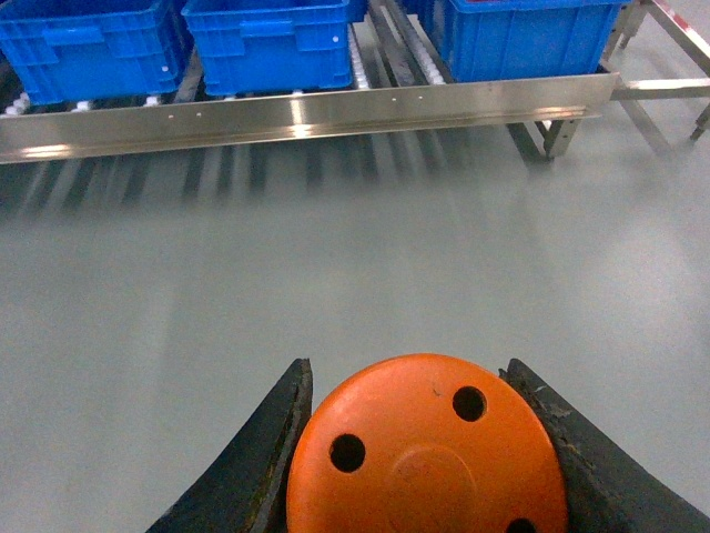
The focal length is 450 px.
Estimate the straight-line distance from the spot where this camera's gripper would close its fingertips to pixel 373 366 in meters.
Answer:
0.023

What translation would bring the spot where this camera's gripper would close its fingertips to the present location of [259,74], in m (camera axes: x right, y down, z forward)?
(-0.230, -0.458, 0.856)

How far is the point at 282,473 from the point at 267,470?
0.41 inches

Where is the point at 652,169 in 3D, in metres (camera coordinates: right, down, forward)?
(0.875, -0.319, 1.319)

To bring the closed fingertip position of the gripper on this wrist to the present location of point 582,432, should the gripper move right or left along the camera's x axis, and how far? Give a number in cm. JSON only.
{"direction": "right", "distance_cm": 2.8}

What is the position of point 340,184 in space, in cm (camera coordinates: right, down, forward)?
(-6.3, -26.7, 130.7)

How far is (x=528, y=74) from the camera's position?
1.017 metres

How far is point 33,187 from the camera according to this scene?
4.386ft

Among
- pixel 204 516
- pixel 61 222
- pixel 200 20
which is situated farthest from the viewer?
pixel 61 222

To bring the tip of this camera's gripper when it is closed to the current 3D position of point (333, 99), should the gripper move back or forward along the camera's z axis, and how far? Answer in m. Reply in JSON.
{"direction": "forward", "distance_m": 0.845}

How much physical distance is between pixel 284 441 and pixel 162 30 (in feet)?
3.602

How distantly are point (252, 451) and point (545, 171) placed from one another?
142.1 cm

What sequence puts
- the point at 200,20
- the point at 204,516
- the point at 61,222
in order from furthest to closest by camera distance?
the point at 61,222, the point at 200,20, the point at 204,516

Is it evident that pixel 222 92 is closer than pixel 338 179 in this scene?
Yes

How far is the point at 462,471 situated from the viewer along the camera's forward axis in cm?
7.0

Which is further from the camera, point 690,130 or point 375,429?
point 690,130

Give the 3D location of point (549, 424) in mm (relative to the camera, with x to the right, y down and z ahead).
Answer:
(33, 26, 76)

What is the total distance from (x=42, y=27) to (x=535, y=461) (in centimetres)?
114.9

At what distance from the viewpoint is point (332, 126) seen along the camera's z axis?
99.3cm

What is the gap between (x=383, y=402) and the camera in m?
0.076

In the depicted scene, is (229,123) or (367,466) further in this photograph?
(229,123)

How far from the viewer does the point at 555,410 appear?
0.078m

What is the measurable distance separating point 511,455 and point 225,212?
4.148ft

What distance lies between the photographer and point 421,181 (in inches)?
51.53

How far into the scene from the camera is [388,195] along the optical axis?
50.27 inches

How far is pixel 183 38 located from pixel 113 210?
518 millimetres

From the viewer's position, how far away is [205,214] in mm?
1246
